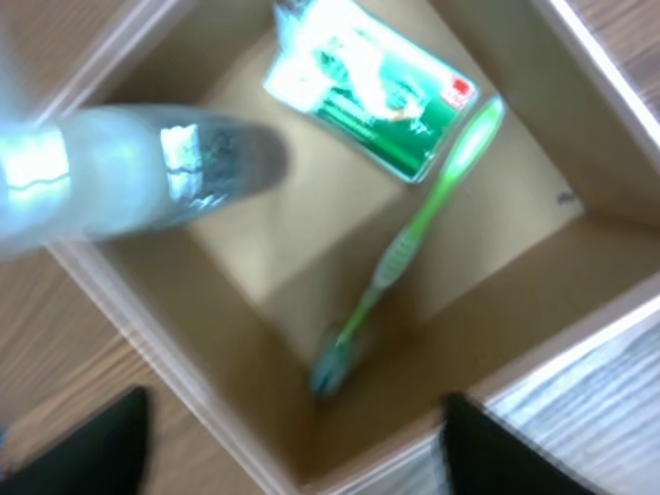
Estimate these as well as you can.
Query: Could you estimate how far the green plastic toothbrush @ x=402, y=255 is from the camera (inches)? No need to be exact.
Result: 10
